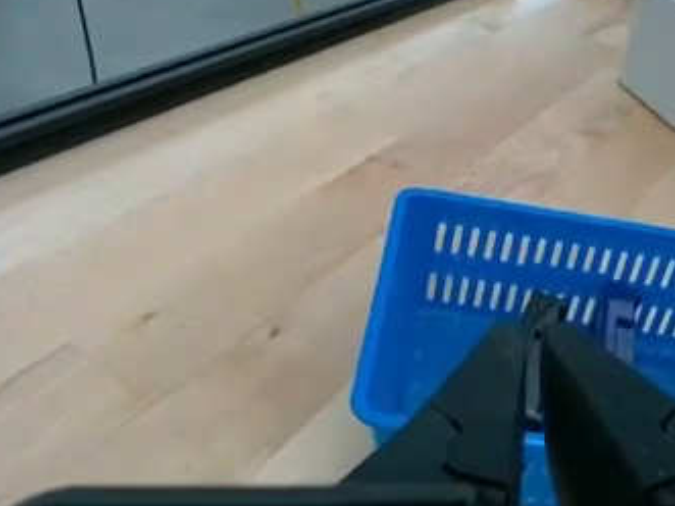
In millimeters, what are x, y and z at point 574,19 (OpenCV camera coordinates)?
(222, -221, 588)

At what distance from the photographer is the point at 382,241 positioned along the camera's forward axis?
334 millimetres

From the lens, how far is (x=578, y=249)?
0.264m

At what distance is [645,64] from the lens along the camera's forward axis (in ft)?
1.476

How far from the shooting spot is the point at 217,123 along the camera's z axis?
0.411m

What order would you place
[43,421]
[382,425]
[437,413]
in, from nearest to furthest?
[437,413]
[382,425]
[43,421]

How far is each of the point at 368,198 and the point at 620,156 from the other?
178mm

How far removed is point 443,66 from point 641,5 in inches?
5.98

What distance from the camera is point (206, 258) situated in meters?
0.322

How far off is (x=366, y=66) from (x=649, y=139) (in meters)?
0.210

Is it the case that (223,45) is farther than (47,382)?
Yes

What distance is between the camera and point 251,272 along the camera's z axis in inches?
12.41

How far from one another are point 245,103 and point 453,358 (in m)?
0.235

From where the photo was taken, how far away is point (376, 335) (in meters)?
0.207

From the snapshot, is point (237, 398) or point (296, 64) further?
point (296, 64)

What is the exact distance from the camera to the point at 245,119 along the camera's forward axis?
1.370 feet

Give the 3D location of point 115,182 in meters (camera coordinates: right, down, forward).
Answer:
(-0.110, -0.036, 0.363)
